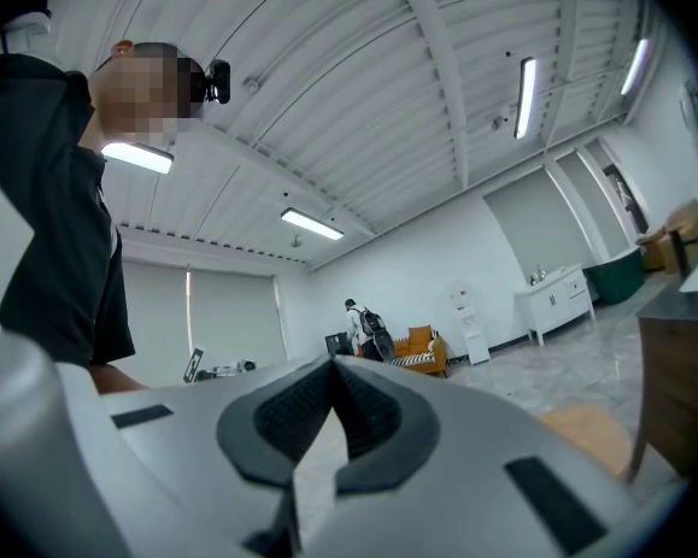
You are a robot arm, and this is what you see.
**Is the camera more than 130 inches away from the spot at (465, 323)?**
No.

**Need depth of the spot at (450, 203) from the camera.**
It's about 3.015 metres away.

